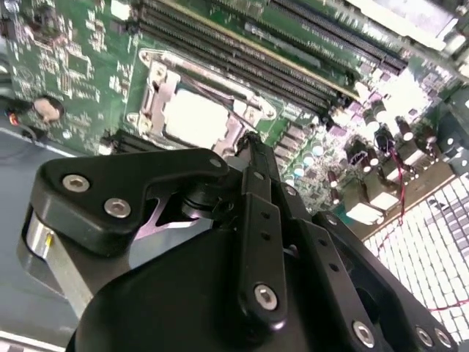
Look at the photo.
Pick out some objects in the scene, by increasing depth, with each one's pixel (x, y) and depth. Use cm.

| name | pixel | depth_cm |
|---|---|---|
| black memory slot | [303, 13] | 15.6 |
| white metal grid | [429, 254] | 17.8 |
| black memory slot | [236, 48] | 18.2 |
| black memory slot | [176, 42] | 18.4 |
| black memory slot | [274, 76] | 19.0 |
| green circuit board | [99, 78] | 21.3 |
| red wire | [12, 118] | 22.6 |

